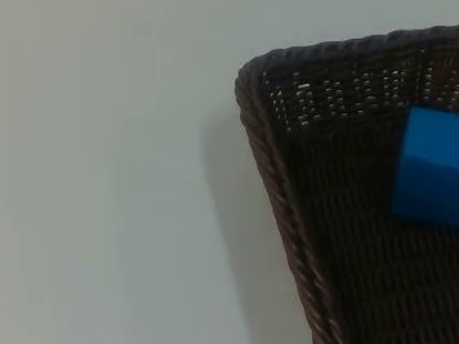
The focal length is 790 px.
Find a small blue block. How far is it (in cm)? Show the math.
Pixel: (442, 161)
Endpoints: (432, 222), (452, 113)
Size in pixels = √((452 - 432)² + (222 - 113)²) = 111 px
Real size ≈ 6.9 cm
Distance = focal length · real size / size in pixels = 790 · 6.9 / 111 = 49.1 cm
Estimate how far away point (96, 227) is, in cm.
53.6
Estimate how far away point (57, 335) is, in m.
0.479
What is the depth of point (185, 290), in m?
0.499
